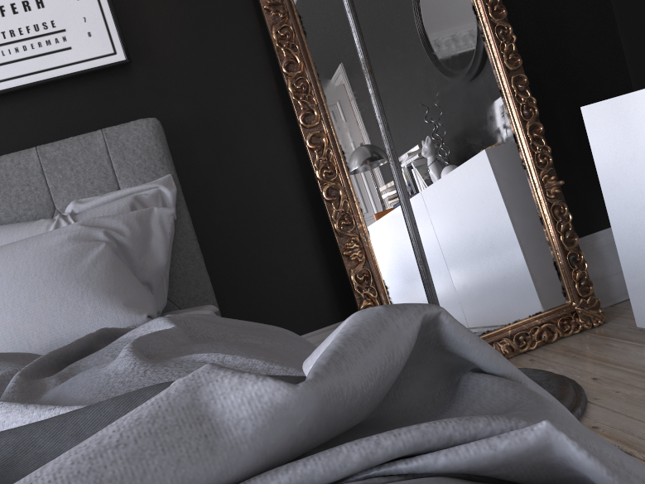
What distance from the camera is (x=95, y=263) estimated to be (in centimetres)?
209

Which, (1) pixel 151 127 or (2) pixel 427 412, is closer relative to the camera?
(2) pixel 427 412

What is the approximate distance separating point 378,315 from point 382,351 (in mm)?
37

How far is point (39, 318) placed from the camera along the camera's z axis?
6.38ft

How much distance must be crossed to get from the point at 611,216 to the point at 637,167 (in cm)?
26

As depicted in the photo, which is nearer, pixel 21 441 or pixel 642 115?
pixel 21 441

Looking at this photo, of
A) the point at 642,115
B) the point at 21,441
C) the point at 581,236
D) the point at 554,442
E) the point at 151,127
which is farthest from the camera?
the point at 581,236

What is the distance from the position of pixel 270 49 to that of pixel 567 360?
165 centimetres

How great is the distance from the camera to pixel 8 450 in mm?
787

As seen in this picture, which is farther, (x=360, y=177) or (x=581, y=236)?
(x=581, y=236)

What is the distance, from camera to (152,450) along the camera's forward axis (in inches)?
21.2

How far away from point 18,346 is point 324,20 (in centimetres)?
169

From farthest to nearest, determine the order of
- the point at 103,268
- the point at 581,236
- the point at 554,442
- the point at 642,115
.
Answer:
the point at 581,236, the point at 642,115, the point at 103,268, the point at 554,442

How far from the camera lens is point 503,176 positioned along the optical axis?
3.00 m

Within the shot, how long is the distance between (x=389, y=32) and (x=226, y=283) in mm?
1187

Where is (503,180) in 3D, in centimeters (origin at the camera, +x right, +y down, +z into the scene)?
(74, -25, 300)

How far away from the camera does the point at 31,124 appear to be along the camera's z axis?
2.69 m

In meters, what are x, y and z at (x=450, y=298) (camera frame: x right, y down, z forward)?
(0.51, 0.23, 2.91)

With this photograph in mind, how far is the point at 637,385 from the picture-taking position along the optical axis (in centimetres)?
231

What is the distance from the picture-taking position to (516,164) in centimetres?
302

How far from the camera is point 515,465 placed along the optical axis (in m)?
0.56

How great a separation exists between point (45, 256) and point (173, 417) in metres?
1.65

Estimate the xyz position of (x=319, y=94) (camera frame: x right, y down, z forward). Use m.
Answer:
(-0.01, -0.56, 2.83)
